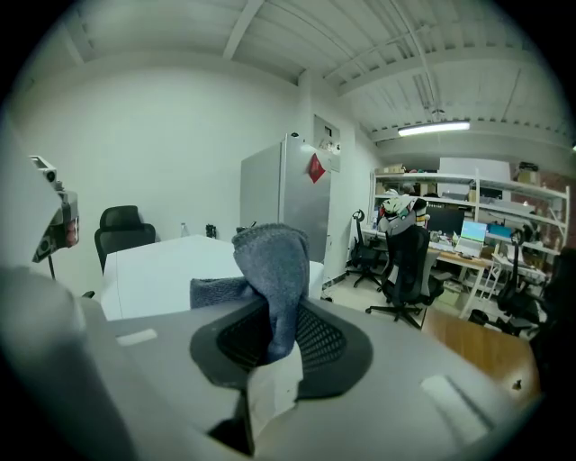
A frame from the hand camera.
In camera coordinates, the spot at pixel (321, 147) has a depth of 1335 mm.
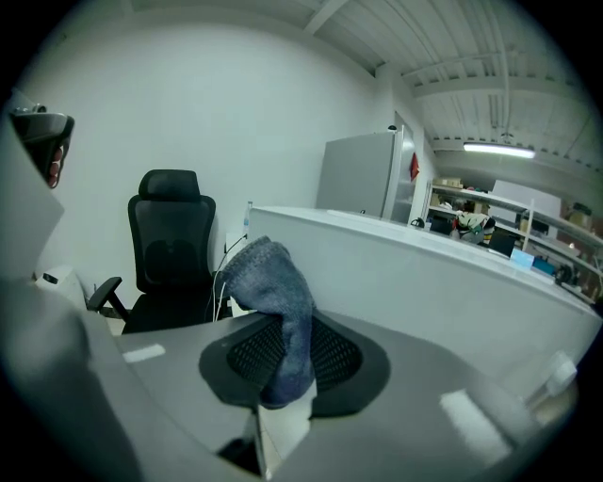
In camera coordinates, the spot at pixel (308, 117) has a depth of 893 mm.
